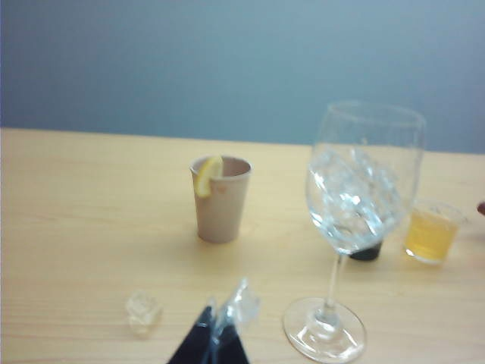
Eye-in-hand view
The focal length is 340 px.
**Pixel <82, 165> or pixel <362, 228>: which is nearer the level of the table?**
pixel <82, 165>

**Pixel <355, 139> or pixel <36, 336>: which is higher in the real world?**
pixel <355, 139>

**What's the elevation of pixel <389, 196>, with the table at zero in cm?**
14.9 cm

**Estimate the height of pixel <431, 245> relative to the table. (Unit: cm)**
2.4 cm

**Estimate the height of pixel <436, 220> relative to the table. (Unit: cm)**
5.0 cm

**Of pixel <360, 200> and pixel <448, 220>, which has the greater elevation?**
pixel <360, 200>

